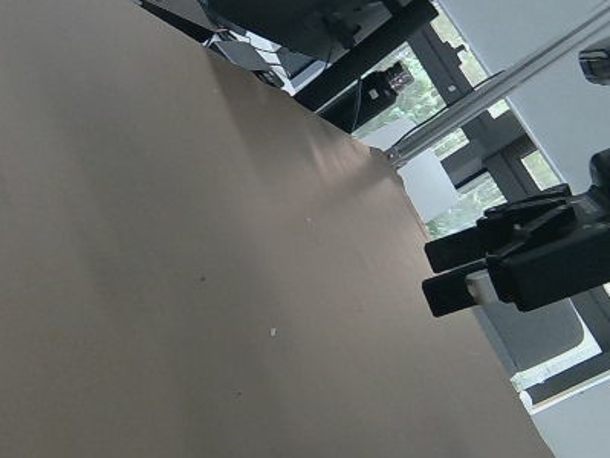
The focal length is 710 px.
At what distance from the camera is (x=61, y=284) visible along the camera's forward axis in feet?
1.352

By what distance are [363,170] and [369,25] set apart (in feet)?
0.761

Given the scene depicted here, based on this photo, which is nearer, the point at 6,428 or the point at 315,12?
the point at 6,428

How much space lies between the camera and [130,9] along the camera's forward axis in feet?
2.383

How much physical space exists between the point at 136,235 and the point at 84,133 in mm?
89

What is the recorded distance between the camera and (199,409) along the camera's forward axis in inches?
17.99

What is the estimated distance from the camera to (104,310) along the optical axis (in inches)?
16.98

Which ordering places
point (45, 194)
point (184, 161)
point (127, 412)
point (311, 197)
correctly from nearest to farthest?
1. point (127, 412)
2. point (45, 194)
3. point (184, 161)
4. point (311, 197)

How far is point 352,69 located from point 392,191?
24.7 cm

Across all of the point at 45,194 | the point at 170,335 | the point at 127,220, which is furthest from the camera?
the point at 127,220

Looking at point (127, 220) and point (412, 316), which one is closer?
point (127, 220)

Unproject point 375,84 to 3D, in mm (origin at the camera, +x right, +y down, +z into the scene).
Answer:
(128, -263, 1302)

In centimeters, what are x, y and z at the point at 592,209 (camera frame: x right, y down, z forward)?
(16.5, -1.1, 41.9)

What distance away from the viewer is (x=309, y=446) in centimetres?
54.6

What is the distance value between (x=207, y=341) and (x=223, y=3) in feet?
1.625

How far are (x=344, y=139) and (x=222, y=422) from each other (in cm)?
76.3

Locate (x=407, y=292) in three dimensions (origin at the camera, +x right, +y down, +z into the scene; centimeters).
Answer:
(14.0, 8.7, 98.8)

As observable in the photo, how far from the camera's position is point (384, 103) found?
4.308 ft

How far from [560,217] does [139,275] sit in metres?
0.269

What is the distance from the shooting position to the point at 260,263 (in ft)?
2.134

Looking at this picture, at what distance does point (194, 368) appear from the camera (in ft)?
1.567

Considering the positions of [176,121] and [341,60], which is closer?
[176,121]

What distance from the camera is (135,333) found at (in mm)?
445
